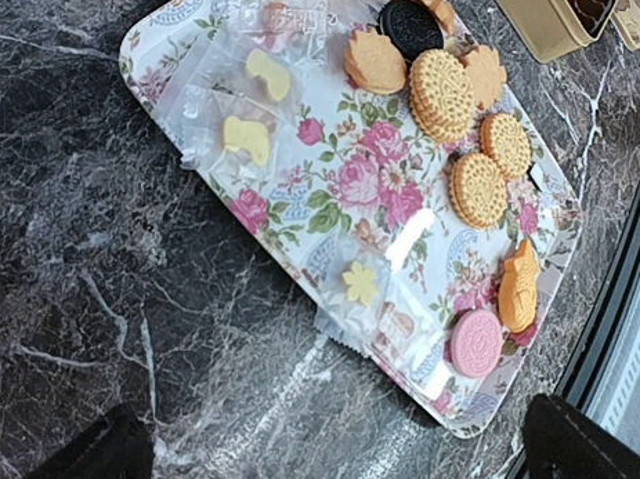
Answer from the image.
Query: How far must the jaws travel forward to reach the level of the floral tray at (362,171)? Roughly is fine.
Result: 18 cm from the fingertips.
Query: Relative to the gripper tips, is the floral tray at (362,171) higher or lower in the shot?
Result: The floral tray at (362,171) is higher in the shot.
